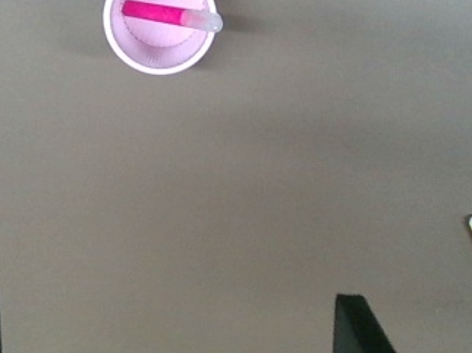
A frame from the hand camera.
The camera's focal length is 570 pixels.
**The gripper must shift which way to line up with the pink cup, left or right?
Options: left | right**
left

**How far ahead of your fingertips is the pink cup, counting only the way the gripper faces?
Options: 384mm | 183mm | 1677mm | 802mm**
384mm

